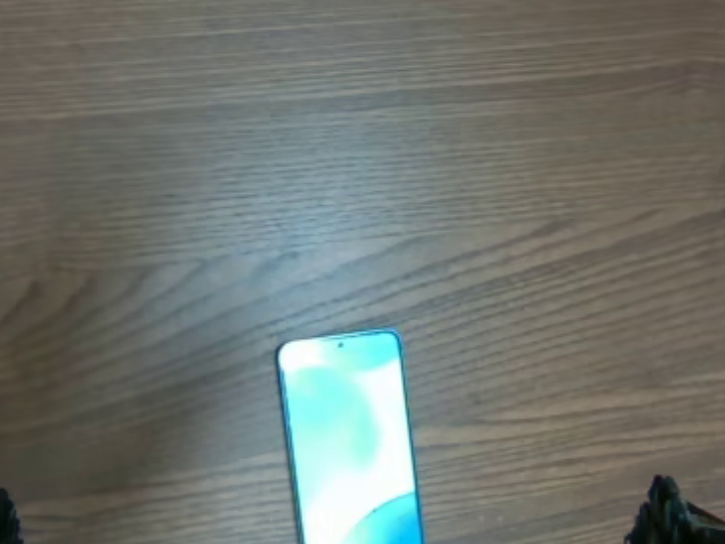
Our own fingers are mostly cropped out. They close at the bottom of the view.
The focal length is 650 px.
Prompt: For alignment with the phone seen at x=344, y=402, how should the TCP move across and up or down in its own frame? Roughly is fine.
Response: 0.01 meters right; 0.16 meters down.

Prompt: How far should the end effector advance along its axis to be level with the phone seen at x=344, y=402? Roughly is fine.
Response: 0.25 meters.

